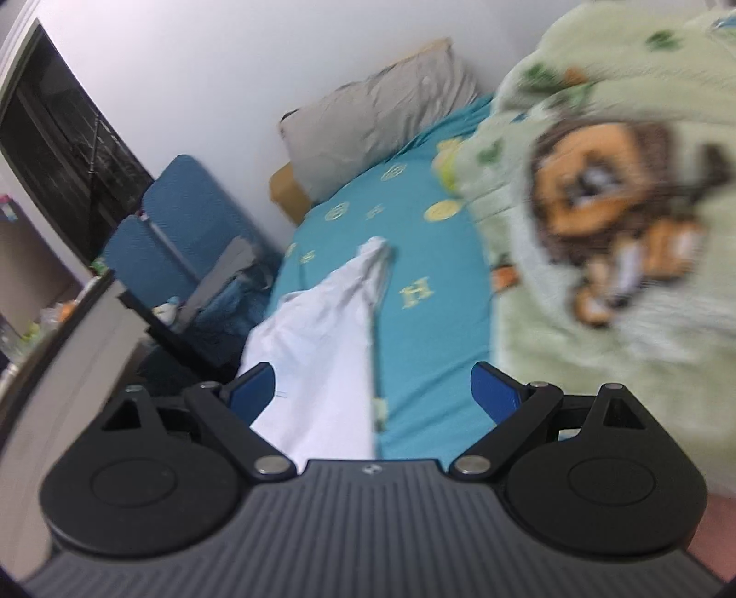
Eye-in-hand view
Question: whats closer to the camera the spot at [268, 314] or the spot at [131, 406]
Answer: spot at [131, 406]

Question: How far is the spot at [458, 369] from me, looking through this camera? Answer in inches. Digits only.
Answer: 13.3

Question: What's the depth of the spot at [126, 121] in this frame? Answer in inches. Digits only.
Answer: 42.3

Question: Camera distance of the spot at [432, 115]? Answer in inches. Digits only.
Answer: 36.7

